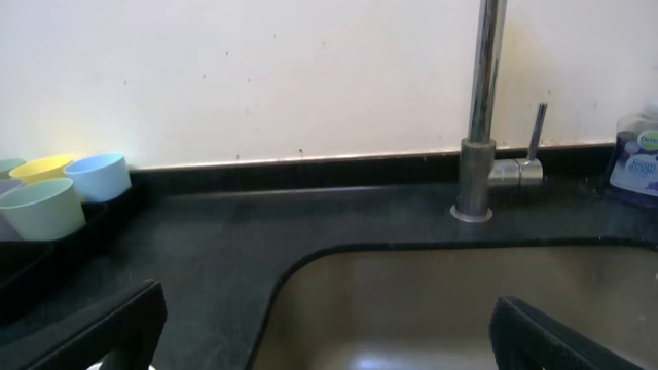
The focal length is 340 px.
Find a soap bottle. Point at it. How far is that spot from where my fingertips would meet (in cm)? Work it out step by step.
Where the fingertips would meet: pixel (328, 307), depth ≈ 9.7 cm
Soap bottle: pixel (631, 174), depth ≈ 39.2 cm
Ahead = object depth − fingertip depth = 39.2 − 9.7 = 29.5 cm
Right of the fingertips ≈ 35.6 cm
Down from the fingertips ≈ -5.1 cm
Total distance = √(ahead² + right² + down²) = √(29.5² + 35.6² + (-5.1)²) = 46.5 cm
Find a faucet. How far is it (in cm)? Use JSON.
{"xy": [485, 173], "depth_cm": 37.2}
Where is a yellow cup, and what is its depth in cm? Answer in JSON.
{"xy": [44, 169], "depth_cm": 49.6}
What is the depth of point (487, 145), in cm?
36.3
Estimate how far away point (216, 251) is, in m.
0.399
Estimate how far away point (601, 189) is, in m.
0.425
